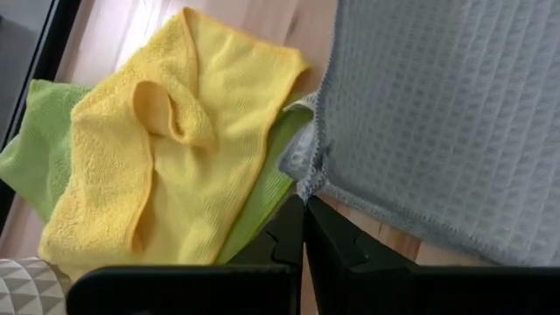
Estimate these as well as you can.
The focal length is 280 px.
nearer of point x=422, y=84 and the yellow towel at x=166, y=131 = point x=422, y=84
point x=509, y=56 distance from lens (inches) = 6
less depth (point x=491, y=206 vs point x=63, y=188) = point x=491, y=206
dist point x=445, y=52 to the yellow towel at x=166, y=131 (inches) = 8
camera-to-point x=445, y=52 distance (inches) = 7
